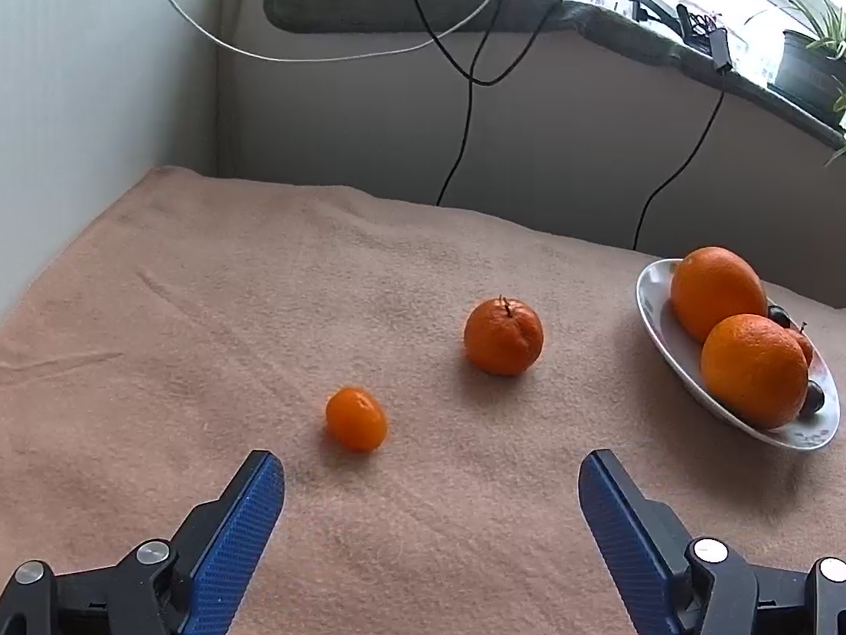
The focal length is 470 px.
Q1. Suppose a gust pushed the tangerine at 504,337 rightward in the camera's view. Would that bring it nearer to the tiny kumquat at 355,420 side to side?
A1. No.

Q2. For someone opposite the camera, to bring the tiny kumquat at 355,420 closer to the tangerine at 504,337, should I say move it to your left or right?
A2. Left.

